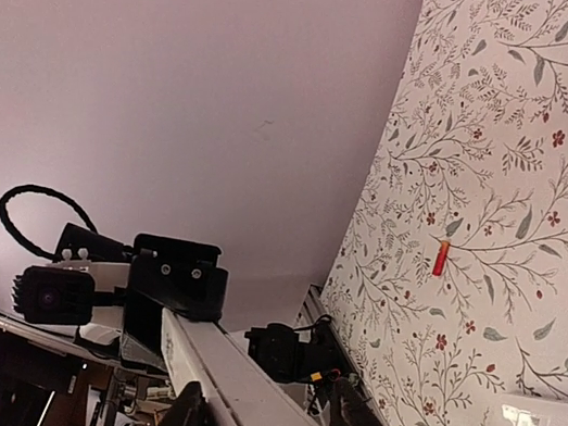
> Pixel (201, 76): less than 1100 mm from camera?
yes
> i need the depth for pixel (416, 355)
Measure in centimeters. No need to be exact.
41 cm, roughly.
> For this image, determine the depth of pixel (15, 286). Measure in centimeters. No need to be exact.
Approximately 19 cm.
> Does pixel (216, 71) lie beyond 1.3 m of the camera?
no
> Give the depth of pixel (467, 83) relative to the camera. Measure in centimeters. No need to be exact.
About 44 cm from the camera.
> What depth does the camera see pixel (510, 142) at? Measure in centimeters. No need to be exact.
Around 35 cm.
